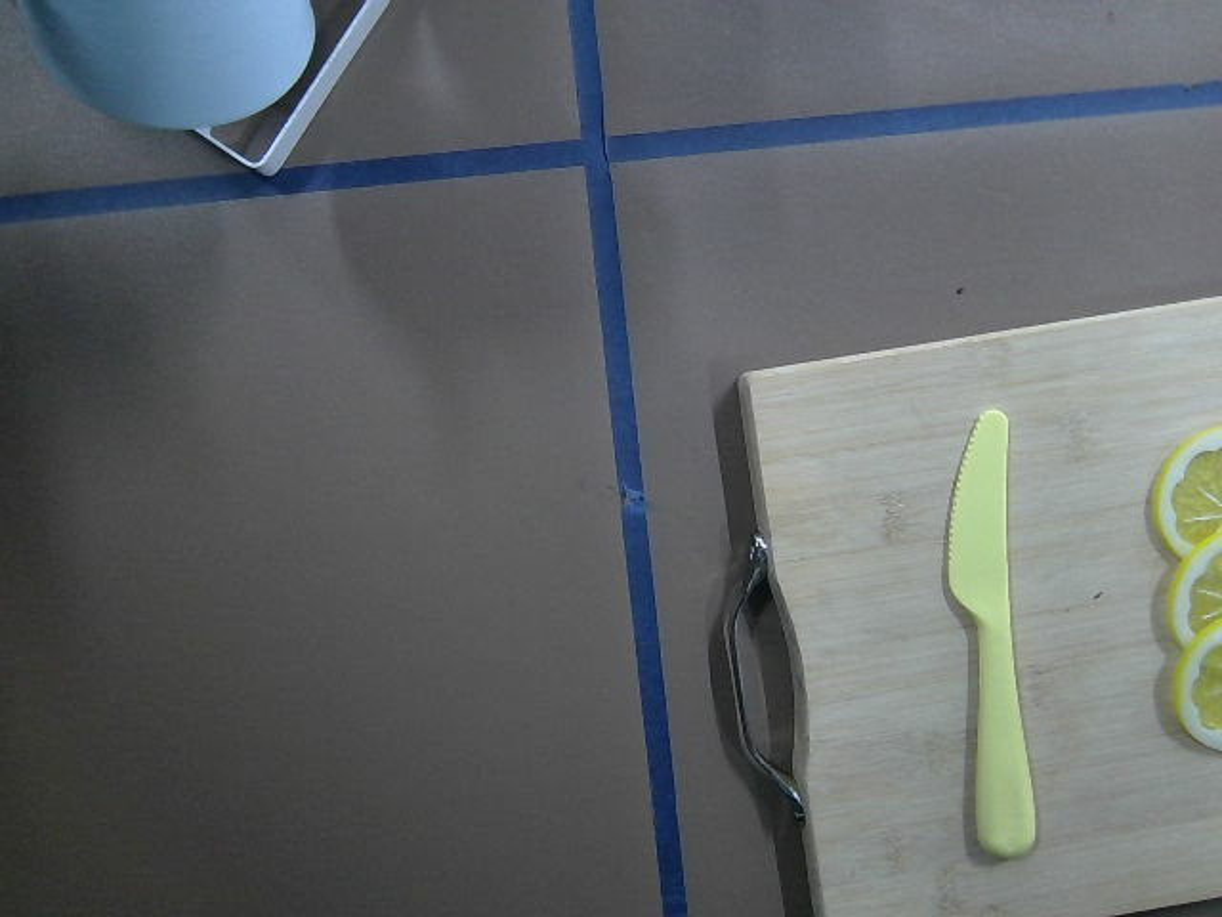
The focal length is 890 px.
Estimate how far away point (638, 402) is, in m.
0.347
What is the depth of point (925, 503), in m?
0.341
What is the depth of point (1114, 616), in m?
0.347
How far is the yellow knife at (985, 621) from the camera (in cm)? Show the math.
Real size ≈ 16.9 cm
Edges: (972, 430), (1003, 857)
Size in pixels = √((1003 - 972)² + (857 - 430)²) = 428 px
Depth = focal length · real size / size in pixels = 890 · 16.9 / 428 = 35.1 cm
